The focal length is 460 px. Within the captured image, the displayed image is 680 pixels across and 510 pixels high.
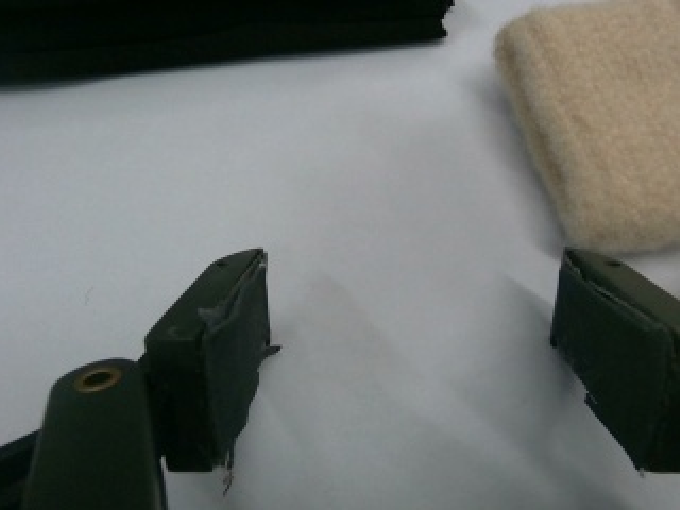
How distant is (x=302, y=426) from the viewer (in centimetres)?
10.1

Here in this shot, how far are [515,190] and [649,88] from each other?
0.139 ft

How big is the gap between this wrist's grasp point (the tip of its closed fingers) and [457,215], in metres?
0.026

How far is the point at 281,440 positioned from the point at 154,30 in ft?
0.446

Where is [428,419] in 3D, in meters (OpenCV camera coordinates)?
(0.019, 0.036, 0.099)

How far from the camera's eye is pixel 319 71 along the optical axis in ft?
0.505

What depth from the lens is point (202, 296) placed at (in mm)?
72

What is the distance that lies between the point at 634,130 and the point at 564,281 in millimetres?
53

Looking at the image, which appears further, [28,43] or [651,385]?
[28,43]

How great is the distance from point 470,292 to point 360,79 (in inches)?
3.20

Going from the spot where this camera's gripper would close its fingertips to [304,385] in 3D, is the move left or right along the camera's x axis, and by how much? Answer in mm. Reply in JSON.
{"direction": "left", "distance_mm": 25}

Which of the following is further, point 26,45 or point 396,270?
point 26,45

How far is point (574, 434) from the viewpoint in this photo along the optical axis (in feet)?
0.314

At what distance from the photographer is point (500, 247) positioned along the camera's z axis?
0.118 meters

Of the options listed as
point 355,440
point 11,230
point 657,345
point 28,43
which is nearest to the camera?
point 657,345

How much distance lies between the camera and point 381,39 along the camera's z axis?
157mm

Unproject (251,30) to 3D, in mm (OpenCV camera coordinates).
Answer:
(-29, -75, 155)

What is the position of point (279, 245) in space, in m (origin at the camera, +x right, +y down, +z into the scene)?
(-0.016, -0.003, 0.123)

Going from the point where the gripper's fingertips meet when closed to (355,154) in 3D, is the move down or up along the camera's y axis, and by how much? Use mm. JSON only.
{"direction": "up", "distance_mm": 36}

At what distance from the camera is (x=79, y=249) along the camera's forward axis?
0.415ft

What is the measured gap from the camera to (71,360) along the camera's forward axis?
0.112 meters

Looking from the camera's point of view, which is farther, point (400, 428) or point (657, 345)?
point (400, 428)

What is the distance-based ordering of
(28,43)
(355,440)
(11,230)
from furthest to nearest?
(28,43) → (11,230) → (355,440)

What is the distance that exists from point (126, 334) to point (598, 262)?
10.5 centimetres

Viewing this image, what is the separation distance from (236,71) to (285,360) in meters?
0.101

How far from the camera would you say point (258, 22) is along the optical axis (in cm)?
15.5

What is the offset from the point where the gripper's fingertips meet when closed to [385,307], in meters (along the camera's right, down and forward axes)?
(-0.006, 0.006, 0.001)
